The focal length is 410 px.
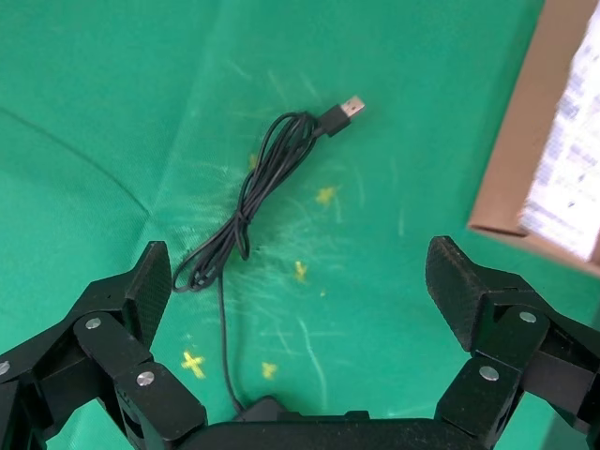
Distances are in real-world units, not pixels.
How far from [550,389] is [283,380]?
0.23m

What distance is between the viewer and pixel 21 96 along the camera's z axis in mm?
215

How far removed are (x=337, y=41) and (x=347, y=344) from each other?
22.1cm

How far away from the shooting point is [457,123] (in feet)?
1.07

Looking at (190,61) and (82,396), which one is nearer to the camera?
(82,396)

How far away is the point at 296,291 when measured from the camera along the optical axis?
0.30 m

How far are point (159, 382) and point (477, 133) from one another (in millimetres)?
324

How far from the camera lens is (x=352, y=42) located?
284mm

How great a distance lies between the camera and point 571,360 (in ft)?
0.32

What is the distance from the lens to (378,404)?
33.9cm

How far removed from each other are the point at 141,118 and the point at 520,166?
0.937ft

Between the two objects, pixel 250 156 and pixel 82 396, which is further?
pixel 250 156

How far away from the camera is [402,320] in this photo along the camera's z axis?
0.34 metres

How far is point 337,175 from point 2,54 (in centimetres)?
21.3

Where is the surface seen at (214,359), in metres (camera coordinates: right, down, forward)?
(-0.060, 0.094, 0.280)

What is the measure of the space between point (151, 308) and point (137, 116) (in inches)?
6.20

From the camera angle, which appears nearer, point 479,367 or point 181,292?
point 479,367

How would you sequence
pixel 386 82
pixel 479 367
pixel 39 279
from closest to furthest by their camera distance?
1. pixel 479 367
2. pixel 39 279
3. pixel 386 82

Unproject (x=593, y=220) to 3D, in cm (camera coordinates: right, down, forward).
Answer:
(27.3, -0.4, 39.9)

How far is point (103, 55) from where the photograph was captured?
22.8cm

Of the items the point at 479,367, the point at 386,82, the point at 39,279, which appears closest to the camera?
the point at 479,367

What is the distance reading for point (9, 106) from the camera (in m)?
0.21

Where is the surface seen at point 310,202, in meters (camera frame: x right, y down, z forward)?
(0.007, -0.015, 0.290)
